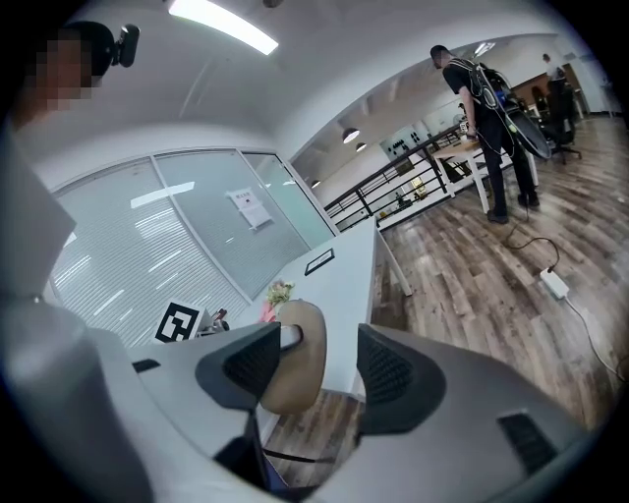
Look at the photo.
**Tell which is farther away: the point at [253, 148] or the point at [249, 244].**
point at [253, 148]

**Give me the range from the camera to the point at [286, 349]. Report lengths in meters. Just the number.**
0.15

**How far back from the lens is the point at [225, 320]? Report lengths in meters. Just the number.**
0.90

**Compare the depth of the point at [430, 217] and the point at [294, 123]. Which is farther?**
point at [294, 123]

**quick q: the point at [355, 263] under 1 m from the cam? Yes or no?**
Yes

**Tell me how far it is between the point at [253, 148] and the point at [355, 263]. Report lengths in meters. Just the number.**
2.39

